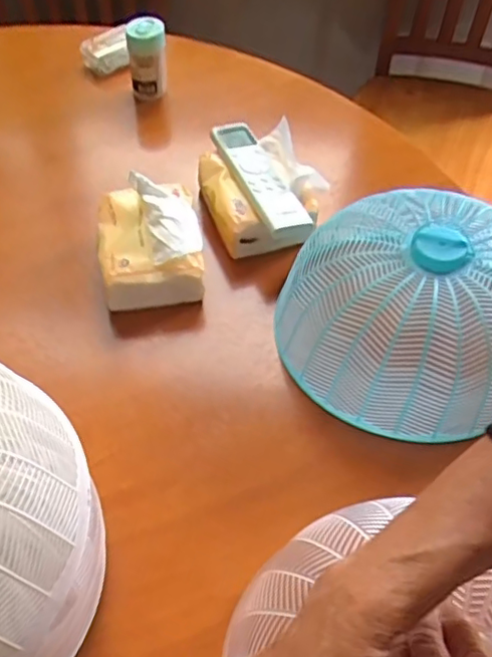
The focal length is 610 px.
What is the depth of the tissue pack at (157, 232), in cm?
61.7
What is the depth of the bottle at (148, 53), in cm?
79.1
